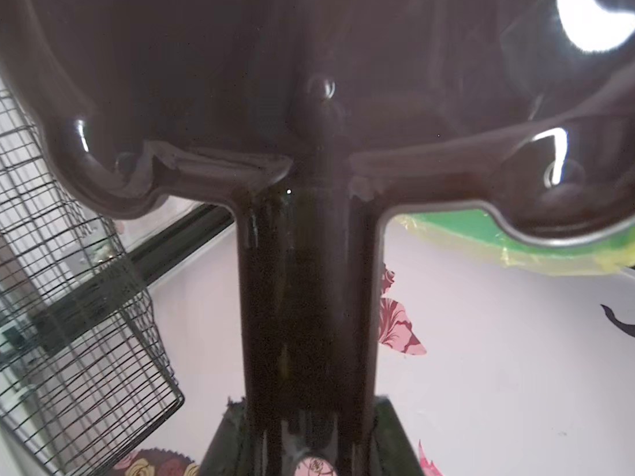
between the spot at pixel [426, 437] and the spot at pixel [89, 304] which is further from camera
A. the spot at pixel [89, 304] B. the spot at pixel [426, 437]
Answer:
A. the spot at pixel [89, 304]
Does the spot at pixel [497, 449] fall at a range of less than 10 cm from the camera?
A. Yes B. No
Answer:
B. No
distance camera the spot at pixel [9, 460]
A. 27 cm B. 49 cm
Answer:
A. 27 cm
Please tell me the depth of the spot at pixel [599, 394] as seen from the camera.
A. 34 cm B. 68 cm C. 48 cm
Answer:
A. 34 cm
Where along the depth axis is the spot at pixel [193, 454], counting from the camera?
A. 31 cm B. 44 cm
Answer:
A. 31 cm
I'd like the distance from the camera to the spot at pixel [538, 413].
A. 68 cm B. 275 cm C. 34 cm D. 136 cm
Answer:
C. 34 cm
